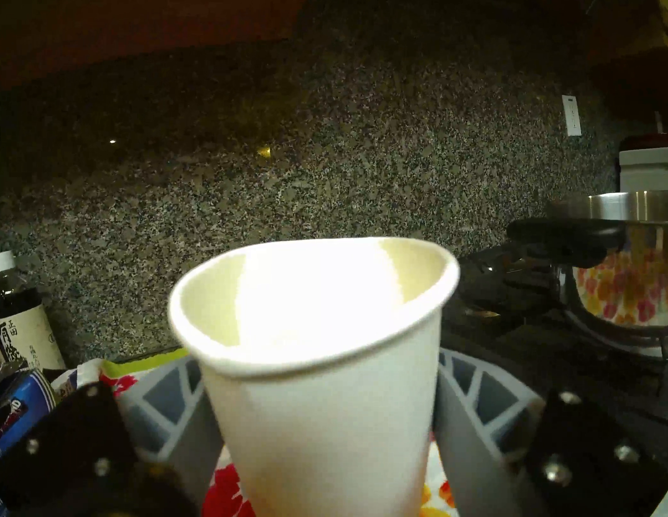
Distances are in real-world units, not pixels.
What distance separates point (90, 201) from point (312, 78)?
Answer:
Around 40 cm
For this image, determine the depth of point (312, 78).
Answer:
Around 50 cm
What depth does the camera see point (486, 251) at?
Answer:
Around 58 cm
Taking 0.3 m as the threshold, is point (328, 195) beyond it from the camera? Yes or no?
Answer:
Yes
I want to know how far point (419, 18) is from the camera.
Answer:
Around 55 cm
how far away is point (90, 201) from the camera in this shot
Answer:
Around 41 cm
